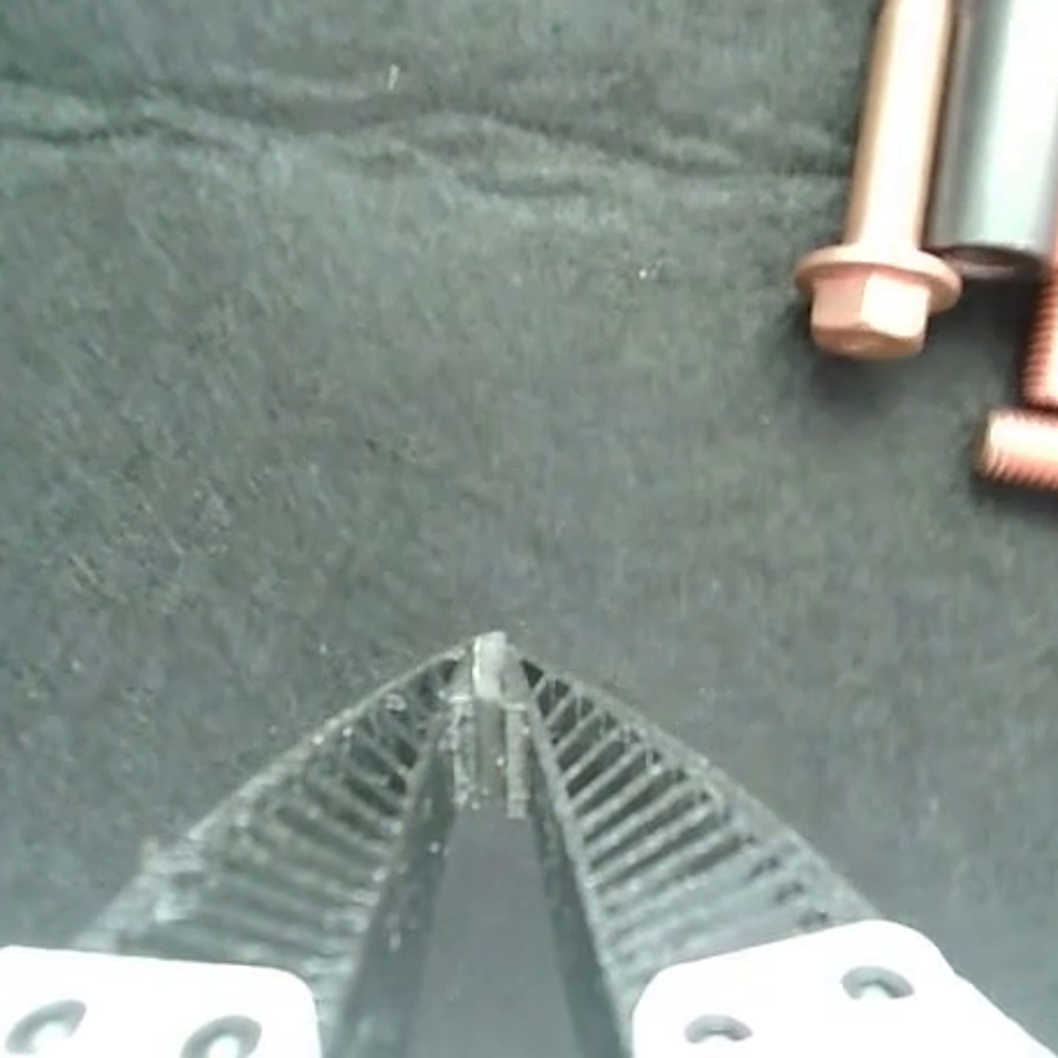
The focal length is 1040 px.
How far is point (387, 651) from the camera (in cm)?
15.4
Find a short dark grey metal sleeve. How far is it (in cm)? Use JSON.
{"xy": [1026, 28], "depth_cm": 14.2}
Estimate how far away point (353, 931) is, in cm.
8.4
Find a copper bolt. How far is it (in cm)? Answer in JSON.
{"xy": [876, 288], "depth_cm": 14.0}
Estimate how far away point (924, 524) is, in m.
0.15
